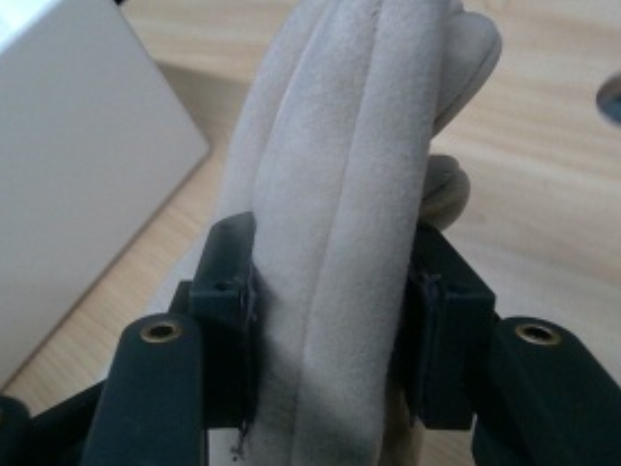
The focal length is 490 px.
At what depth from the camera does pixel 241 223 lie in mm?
94

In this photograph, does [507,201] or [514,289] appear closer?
[514,289]

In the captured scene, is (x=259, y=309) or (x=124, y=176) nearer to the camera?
(x=259, y=309)

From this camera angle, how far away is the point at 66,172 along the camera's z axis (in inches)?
10.75

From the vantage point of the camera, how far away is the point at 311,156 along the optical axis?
0.079m

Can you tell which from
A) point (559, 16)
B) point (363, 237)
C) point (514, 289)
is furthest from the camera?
point (559, 16)

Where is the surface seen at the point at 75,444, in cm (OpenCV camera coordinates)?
(-3.2, 2.9, 6.3)

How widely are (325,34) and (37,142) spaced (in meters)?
0.228

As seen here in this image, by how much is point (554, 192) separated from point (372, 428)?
0.217 m

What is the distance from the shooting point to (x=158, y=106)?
12.08 inches

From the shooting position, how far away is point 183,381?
5.9 centimetres

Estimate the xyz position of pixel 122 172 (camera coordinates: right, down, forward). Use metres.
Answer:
(-0.120, -0.039, 0.303)

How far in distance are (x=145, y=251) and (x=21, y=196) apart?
85 millimetres

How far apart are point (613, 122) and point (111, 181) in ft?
0.938

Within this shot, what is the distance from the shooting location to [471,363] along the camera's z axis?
7.6 cm

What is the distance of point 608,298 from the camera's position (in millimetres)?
217

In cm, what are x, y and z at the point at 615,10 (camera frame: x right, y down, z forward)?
(18.5, -13.6, 31.3)

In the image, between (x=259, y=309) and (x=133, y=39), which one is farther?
(x=133, y=39)

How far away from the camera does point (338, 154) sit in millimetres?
78

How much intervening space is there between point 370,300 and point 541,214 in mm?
203

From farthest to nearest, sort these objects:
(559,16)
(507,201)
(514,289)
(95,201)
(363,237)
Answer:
(559,16) → (95,201) → (507,201) → (514,289) → (363,237)

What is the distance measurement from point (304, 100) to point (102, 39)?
0.231m

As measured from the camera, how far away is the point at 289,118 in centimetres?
8.4
